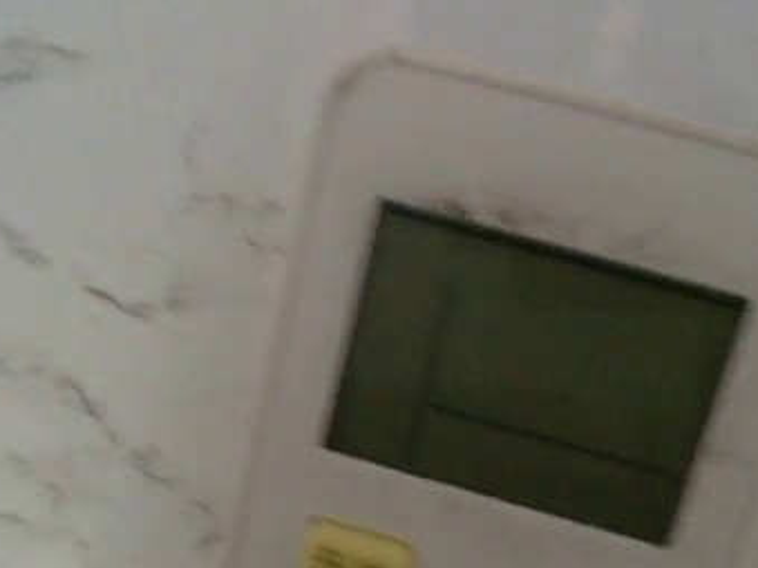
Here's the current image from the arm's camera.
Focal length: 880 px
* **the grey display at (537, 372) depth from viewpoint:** 88 millimeters
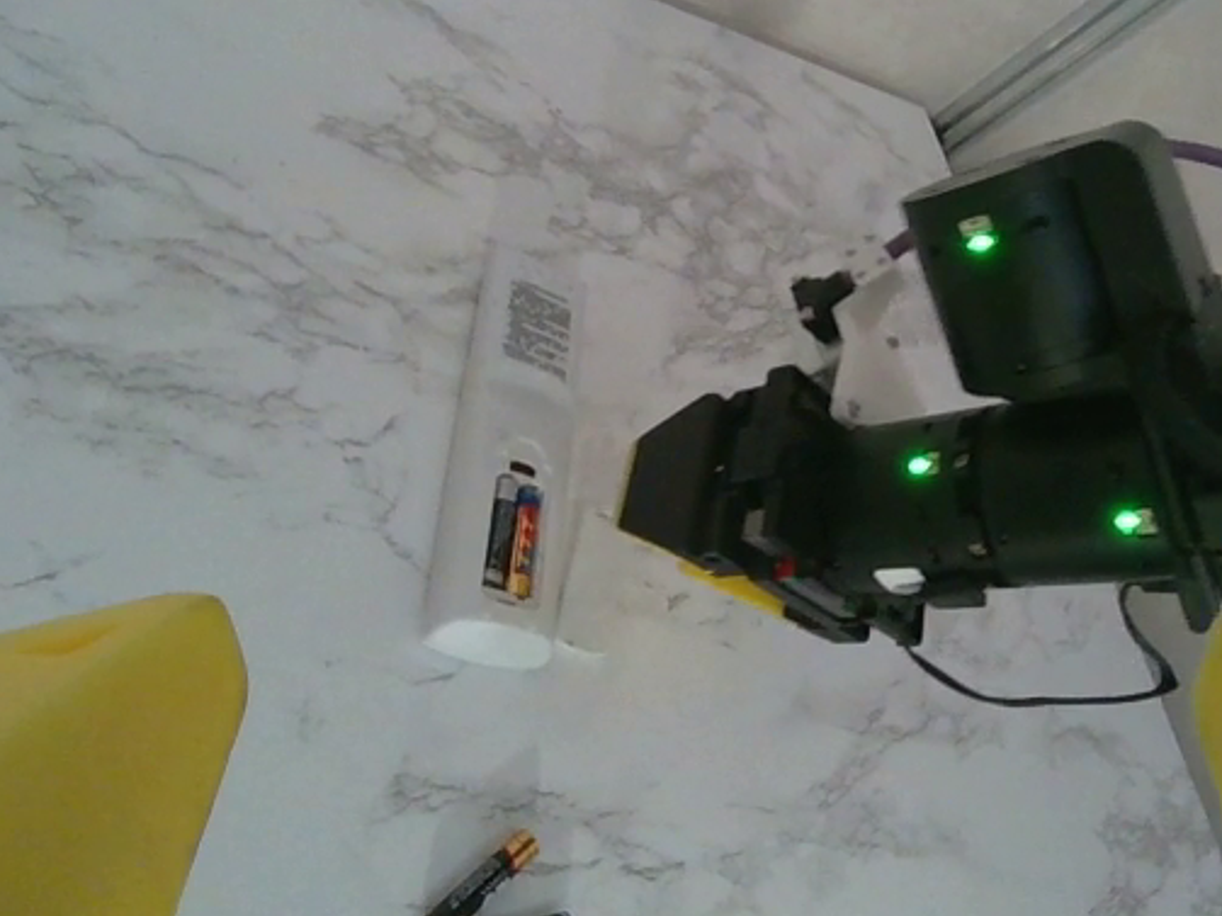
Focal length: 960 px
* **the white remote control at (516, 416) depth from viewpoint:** 388 millimeters
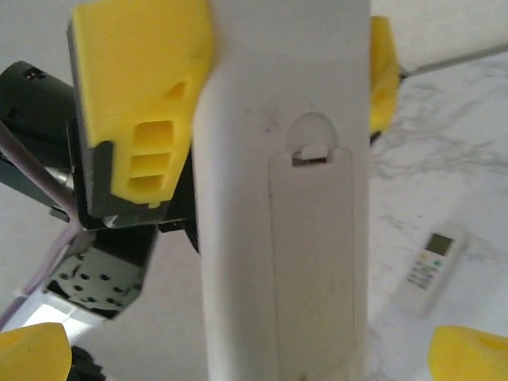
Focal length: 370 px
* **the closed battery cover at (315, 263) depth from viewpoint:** 94 millimeters
